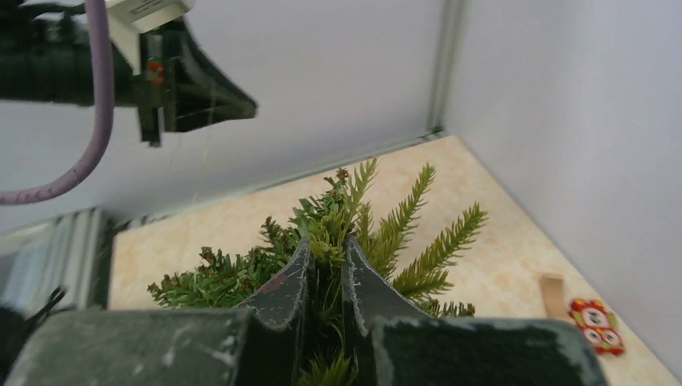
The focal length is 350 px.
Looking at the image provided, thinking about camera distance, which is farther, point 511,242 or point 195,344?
point 511,242

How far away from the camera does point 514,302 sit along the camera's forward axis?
505 millimetres

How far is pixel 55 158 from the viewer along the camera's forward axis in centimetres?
57.7

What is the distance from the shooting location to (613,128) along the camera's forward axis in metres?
0.422

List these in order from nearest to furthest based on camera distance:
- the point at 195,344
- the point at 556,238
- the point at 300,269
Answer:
the point at 195,344 < the point at 300,269 < the point at 556,238

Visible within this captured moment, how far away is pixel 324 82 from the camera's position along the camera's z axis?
649 mm

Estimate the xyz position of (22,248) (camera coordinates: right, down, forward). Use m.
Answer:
(-0.574, 0.095, 0.618)

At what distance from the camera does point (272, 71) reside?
0.598 m

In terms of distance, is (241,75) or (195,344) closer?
(195,344)

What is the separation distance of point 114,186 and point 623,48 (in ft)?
2.661

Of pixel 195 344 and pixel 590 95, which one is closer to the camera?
pixel 195 344

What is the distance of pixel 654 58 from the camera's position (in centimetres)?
36.2

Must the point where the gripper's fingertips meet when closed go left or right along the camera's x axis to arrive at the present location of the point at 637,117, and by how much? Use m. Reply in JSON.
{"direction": "right", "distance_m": 0.342}

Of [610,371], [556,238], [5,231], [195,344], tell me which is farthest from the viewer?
[5,231]

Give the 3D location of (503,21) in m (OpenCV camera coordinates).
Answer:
(0.253, -0.271, 0.537)

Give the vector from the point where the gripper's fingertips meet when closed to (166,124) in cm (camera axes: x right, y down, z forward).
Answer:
(-14.1, -7.9, 13.8)

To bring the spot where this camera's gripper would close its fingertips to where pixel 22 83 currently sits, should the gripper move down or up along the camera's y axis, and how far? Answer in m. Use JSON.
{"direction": "up", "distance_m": 0.092}

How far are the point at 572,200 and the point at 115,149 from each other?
74.8 cm

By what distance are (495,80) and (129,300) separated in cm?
70.1

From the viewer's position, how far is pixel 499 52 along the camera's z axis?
0.566m

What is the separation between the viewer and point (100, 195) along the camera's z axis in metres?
0.658

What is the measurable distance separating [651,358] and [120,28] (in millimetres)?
659

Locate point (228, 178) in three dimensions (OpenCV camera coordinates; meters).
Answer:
(-0.240, -0.035, 0.737)

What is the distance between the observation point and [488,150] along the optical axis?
667 mm

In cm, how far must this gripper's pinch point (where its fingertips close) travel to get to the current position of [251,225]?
50.4

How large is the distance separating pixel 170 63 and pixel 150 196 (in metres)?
0.546

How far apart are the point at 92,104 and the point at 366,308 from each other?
268mm
